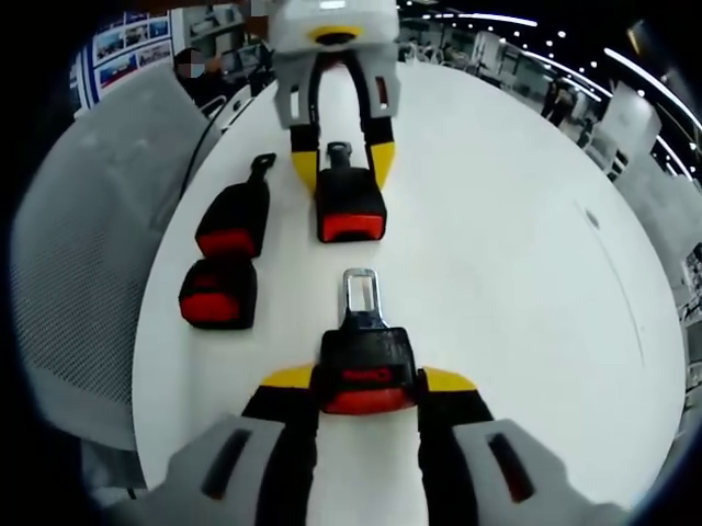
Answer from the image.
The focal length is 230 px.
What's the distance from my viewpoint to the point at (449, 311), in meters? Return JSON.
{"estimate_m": 0.148}

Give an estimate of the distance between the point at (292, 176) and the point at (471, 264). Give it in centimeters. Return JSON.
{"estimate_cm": 18.8}

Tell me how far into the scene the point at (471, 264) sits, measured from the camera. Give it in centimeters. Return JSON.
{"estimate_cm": 17.0}

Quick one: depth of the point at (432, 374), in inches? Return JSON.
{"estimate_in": 3.8}

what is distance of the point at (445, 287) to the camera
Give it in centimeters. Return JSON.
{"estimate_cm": 15.8}

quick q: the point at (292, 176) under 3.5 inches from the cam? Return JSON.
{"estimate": false}

